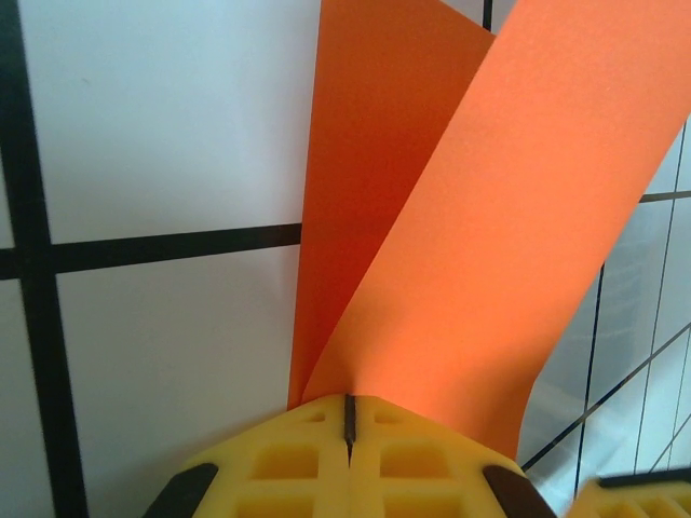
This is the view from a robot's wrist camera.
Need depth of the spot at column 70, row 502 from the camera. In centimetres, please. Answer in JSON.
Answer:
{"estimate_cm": 6.2}
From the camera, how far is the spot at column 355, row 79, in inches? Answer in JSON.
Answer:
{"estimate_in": 3.3}
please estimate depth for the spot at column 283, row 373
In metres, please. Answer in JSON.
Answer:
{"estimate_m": 0.084}
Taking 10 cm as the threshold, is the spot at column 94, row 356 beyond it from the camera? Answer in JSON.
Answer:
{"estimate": false}
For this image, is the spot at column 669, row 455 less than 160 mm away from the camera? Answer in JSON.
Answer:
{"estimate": false}
